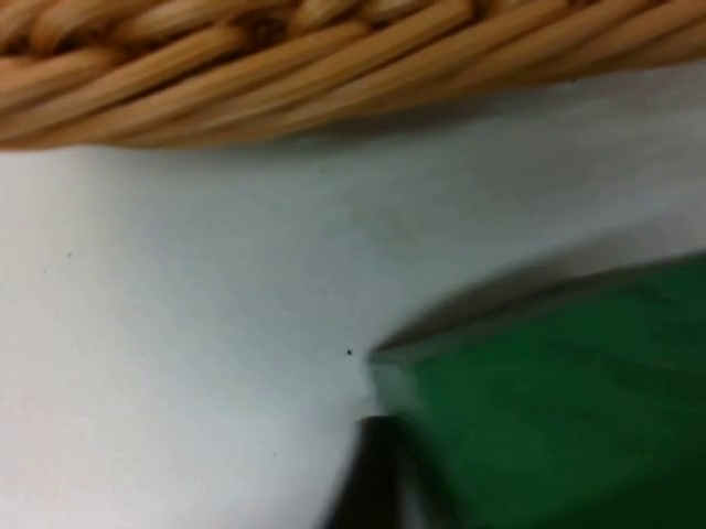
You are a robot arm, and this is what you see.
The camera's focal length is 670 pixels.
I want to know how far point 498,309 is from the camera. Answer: That's 5.3 inches.
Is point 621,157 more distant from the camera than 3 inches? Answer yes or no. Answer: yes
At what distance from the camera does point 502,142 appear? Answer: Approximately 5.4 inches.
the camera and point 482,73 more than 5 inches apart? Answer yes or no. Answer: no
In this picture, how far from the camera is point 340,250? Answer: It's about 5.2 inches away.
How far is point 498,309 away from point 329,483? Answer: Just about 1.9 inches.
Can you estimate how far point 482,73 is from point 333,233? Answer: ~2.5 inches
